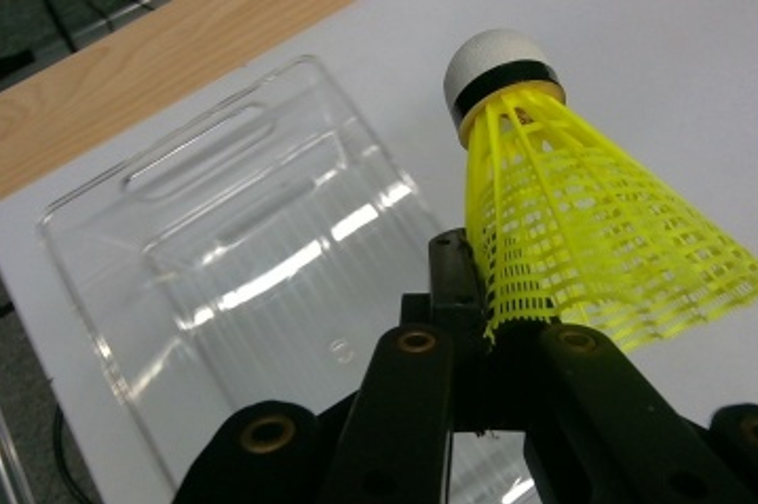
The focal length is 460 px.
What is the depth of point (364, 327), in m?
0.277
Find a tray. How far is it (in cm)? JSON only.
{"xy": [169, 199], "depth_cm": 29.4}
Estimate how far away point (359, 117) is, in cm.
30.1
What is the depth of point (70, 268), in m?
0.287
